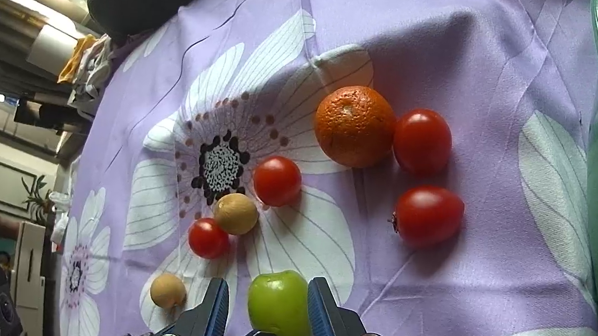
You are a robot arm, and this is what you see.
With the camera held level facing north, which way from centre lies the red tomato located at (422,132), east or west? Return JSON.
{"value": "east"}
To bring the red tomato located at (422,132) horizontally closer to the green fruit located at (278,310), is moving it leftward in the image the wrong way? Return JSON.
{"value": "no"}
In a camera coordinate system whose z axis points into the scene, would the tan round fruit located at (235,212) sit at a higher z than the red tomato located at (422,132)? Return JSON.
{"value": "yes"}
In a depth visualization where nearer surfaces are drawn brighter, which would appear darker, the red tomato located at (422,132) or the tan round fruit located at (235,212)? Return JSON.
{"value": "the tan round fruit"}
Printing this photo line by line beginning at the top, would the green fruit located at (278,310) start printing later than the red tomato located at (422,132)? Return JSON.
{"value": "yes"}
